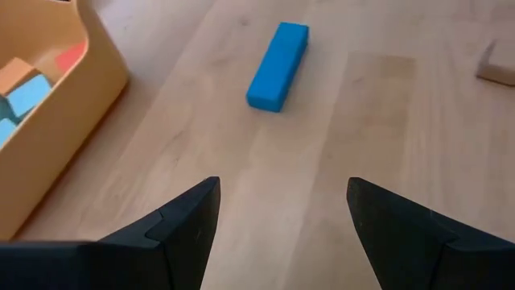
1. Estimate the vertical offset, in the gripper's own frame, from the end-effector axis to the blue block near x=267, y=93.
up by 29 mm
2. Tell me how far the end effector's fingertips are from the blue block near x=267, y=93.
91 mm
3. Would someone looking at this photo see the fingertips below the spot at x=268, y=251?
no
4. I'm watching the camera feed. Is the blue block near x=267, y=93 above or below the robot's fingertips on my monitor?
above
